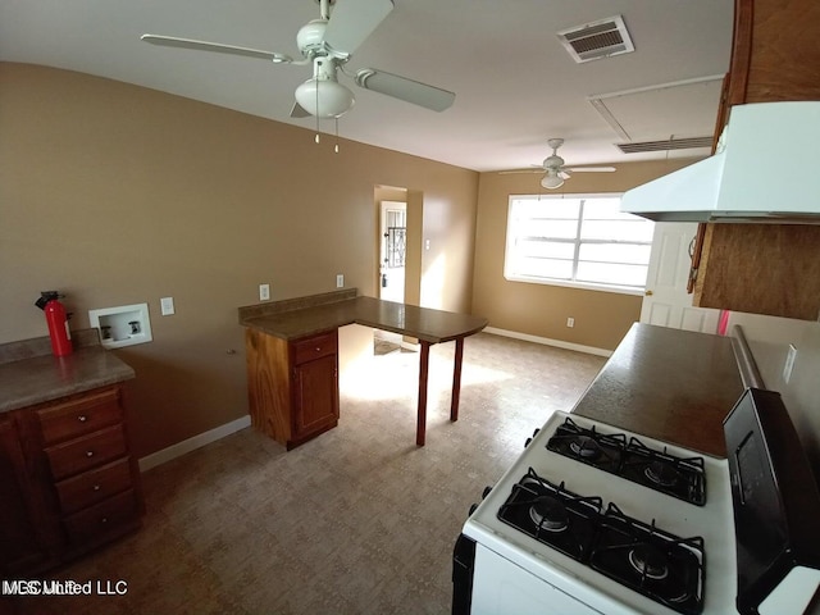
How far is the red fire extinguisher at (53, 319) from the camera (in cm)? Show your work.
Opposite edges: (45, 291), (69, 355)
Real size: about 35.6 cm
Apparent size = sqrt((69 - 45)^2 + (355 - 291)^2) = 68 px
Focal length: about 360 px
Distance = focal length * real size / apparent size = 360 * 35.6 / 68 = 188.5 cm
